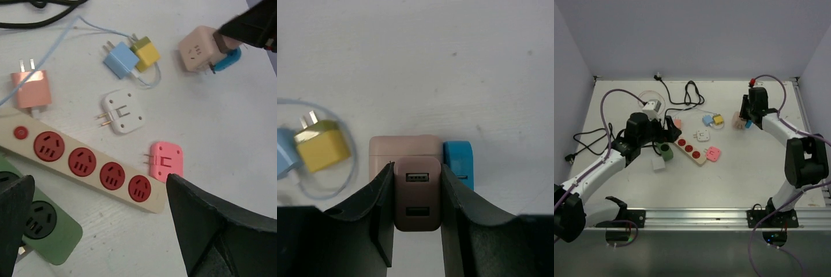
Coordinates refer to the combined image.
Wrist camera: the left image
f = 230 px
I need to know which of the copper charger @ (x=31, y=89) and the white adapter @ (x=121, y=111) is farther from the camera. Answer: white adapter
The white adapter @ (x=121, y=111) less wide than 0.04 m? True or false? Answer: False.
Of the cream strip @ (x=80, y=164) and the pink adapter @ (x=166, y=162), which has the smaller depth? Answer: cream strip
